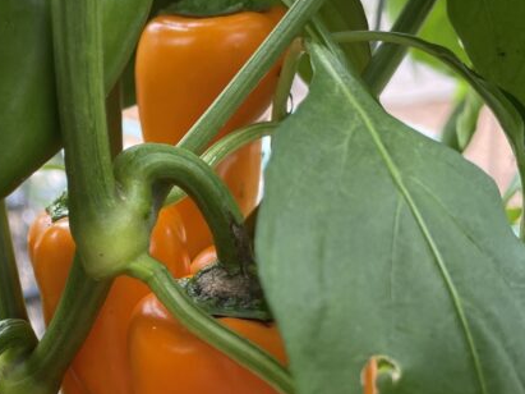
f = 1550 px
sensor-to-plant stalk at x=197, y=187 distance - 0.31 metres
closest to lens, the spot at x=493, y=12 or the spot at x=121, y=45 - the spot at x=121, y=45
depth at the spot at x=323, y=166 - 0.28 metres
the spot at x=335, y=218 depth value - 0.27 metres
